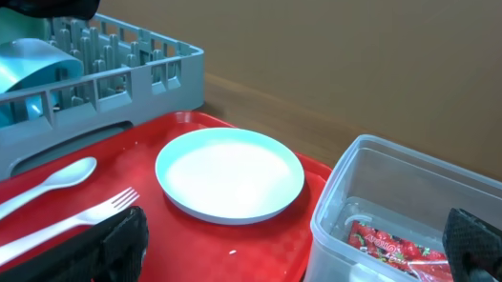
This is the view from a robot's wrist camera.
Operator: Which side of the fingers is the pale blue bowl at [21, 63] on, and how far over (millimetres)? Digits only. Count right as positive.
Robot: -287
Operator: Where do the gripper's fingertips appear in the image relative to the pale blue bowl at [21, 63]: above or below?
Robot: below
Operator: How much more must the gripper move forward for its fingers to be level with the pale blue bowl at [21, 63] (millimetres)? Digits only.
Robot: 235
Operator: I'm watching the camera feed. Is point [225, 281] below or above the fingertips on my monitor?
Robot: below
